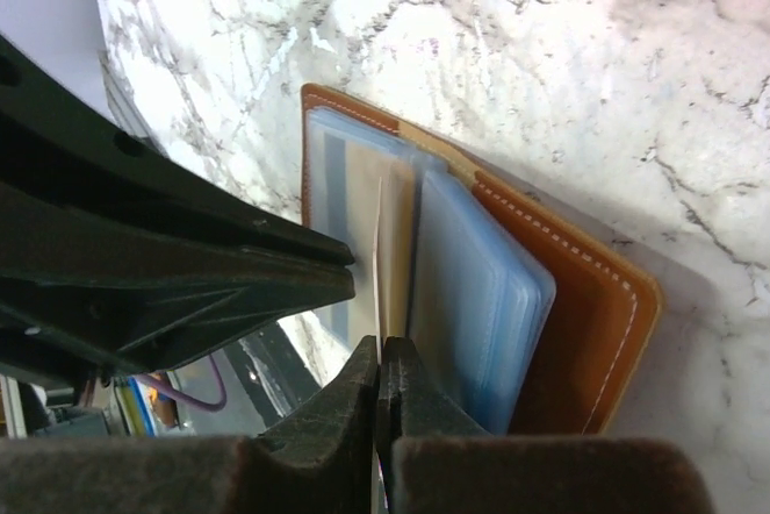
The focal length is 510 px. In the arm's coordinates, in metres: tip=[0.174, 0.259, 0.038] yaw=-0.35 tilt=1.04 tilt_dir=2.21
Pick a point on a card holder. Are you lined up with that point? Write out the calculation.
Card holder: pixel (606, 308)
Spot straight below the gripper: (454, 321)
Error right in the image ≈ 0.056 m
Error up in the image ≈ 0.029 m
Image right, in the arm's axes = (cos(yaw), sin(yaw)) = (cos(-0.35), sin(-0.35)) = (0.939, -0.343)
Image up, in the arm's axes = (-sin(yaw), cos(yaw)) = (0.343, 0.939)
Move = error right × image right + error up × image up = 0.056 × (0.939, -0.343) + 0.029 × (0.343, 0.939) = (0.063, 0.008) m
Goal = tip + move = (0.174, 0.259) + (0.063, 0.008) = (0.237, 0.267) m
Length of the move = √(0.063² + 0.008²) = 0.064 m
Lined up (within 0.02 m)? 0.064 ≥ 0.02, so no
